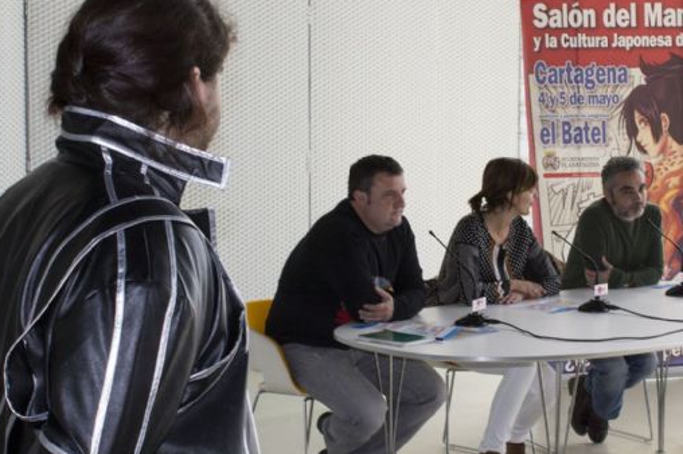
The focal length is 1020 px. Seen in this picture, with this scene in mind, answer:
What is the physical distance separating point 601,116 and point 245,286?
227cm

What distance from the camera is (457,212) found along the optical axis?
6.37 meters

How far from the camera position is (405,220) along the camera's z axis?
4.22 meters

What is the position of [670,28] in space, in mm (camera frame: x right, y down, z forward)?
(1812, -1093, 5642)

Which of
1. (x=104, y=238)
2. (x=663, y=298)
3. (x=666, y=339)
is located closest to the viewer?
(x=104, y=238)

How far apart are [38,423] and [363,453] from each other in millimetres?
2964

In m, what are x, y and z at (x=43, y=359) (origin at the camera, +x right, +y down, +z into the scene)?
(-0.28, 0.13, 0.98)

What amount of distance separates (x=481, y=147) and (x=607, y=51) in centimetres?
105

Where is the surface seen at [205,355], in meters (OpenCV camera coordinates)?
(-0.14, 0.13, 1.05)

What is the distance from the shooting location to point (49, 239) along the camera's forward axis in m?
1.00

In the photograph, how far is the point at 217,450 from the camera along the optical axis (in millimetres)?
1060

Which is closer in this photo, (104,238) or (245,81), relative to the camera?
(104,238)

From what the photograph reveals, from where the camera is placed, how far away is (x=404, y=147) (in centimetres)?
626

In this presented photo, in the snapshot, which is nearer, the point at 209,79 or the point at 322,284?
the point at 209,79

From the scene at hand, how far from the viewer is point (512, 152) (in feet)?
21.0

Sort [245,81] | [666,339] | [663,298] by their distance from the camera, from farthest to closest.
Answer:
[245,81], [663,298], [666,339]

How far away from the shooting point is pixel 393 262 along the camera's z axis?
4091 millimetres

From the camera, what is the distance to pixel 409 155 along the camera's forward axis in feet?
20.6

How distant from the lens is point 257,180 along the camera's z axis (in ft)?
19.9

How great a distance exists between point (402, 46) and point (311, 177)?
38.5 inches

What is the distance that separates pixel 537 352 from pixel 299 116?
3.10m

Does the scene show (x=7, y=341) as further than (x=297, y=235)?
No

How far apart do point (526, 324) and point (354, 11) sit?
2890 mm
